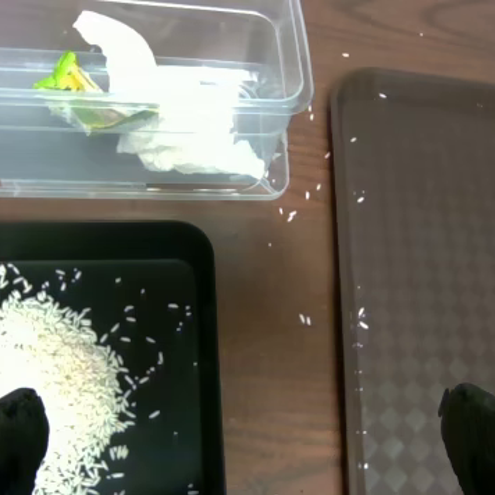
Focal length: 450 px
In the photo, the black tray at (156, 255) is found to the left of the gripper.
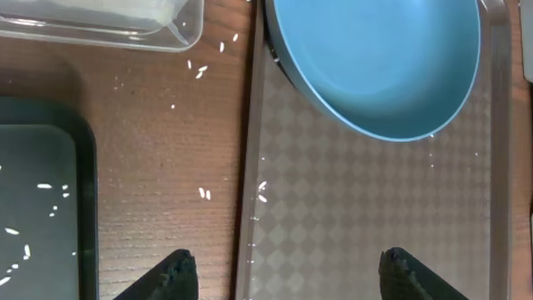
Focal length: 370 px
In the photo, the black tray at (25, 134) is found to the left of the gripper.
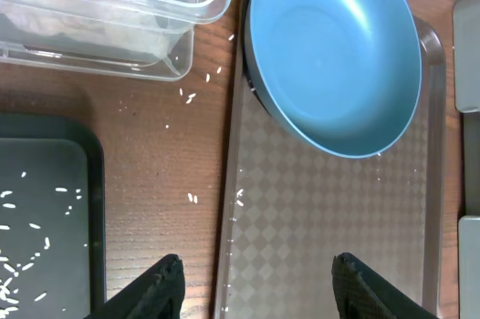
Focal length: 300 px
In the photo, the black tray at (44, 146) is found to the left of the gripper.
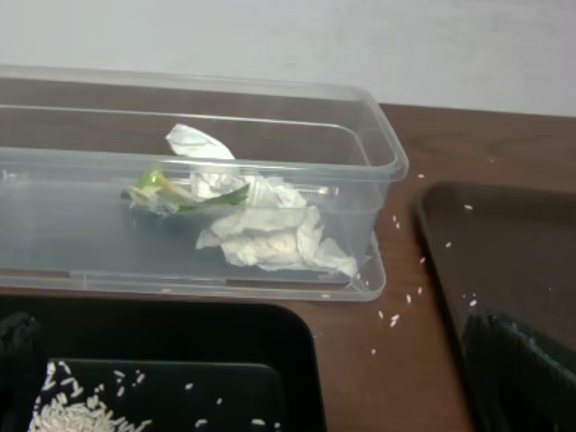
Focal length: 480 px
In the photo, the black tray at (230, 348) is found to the left of the gripper.
